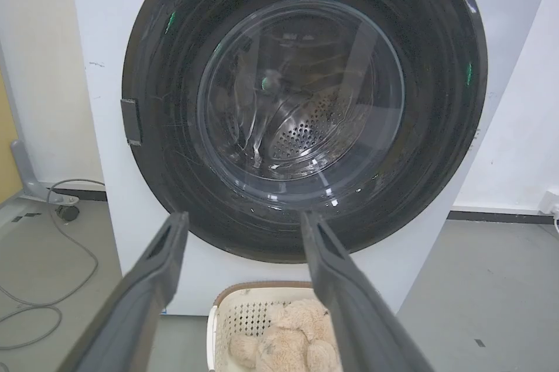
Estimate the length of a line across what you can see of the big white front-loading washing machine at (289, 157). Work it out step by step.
Actual span ≈ 59.3 cm
Edge pixels: (100, 157), (473, 157)
Span in the image = 473 − 100 = 373 px
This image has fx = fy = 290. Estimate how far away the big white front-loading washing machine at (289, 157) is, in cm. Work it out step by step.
Distance = focal length × actual span / span in the image = 290 × 59.3 / 373 = 46.1 cm
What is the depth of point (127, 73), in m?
0.358
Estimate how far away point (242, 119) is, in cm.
46.1
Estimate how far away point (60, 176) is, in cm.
103.3
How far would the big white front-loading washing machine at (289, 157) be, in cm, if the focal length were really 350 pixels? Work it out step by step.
Distance = focal length × actual span / span in the image = 350 × 59.3 / 373 = 55.6 cm
